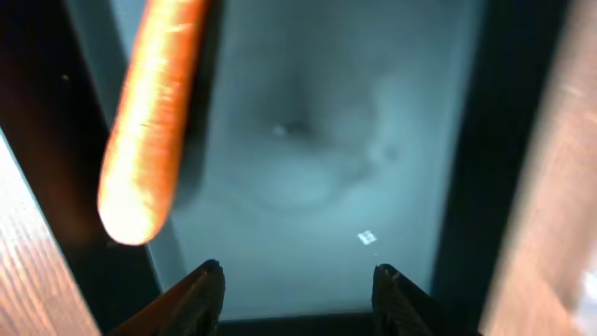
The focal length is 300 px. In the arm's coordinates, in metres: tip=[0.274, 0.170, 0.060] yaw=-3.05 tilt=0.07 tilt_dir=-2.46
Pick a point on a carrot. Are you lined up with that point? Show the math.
Carrot: at (142, 158)
Spot straight below the gripper: (290, 182)
Error right in the image ≈ -0.059 m
Error up in the image ≈ 0.025 m
Image right, in the arm's axes = (cos(yaw), sin(yaw)) = (cos(-3.05), sin(-3.05)) = (-0.996, -0.091)
Image up, in the arm's axes = (-sin(yaw), cos(yaw)) = (0.091, -0.996)
Move = error right × image right + error up × image up = -0.059 × (-0.996, -0.091) + 0.025 × (0.091, -0.996) = (0.061, -0.020) m
Goal = tip + move = (0.274, 0.170) + (0.061, -0.020) = (0.335, 0.150) m
Distance to move = √(0.061² + (-0.020)²) = 0.064 m
Lined up (within 0.02 m)? 0.064 ≥ 0.02, so no
